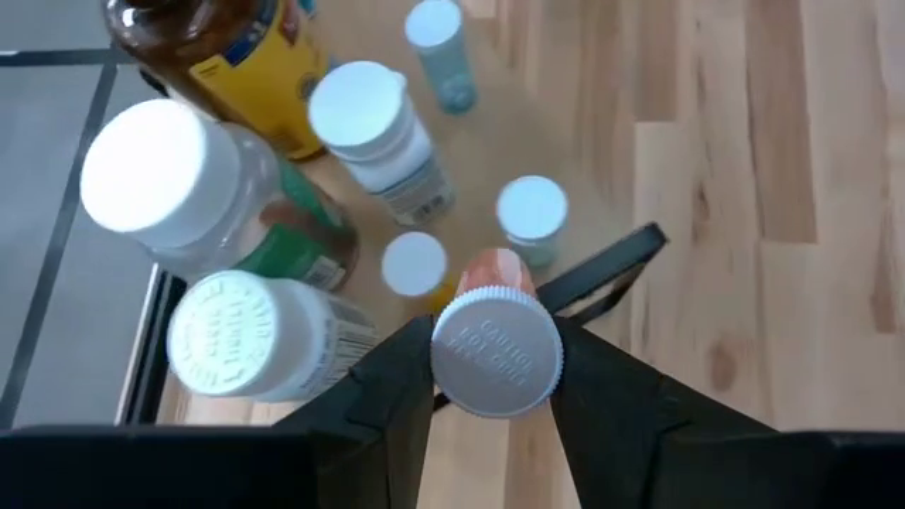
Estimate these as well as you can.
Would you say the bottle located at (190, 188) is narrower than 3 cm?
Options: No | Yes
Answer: No
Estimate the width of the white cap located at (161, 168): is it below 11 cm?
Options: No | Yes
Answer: Yes
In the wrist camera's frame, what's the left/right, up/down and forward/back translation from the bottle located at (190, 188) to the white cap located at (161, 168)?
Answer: left: 1.0 cm, up: 0.7 cm and forward: 0.1 cm
